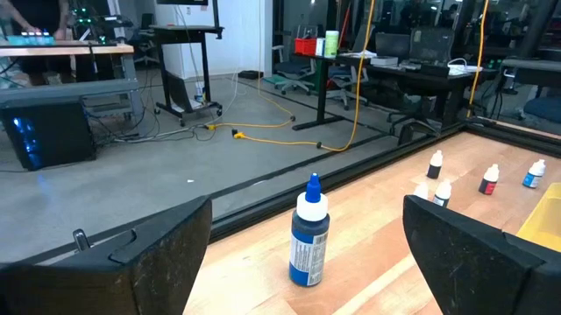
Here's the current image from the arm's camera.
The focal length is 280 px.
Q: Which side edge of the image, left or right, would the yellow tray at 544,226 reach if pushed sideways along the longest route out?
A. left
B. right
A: A
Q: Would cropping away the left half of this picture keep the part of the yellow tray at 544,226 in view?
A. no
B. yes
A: B
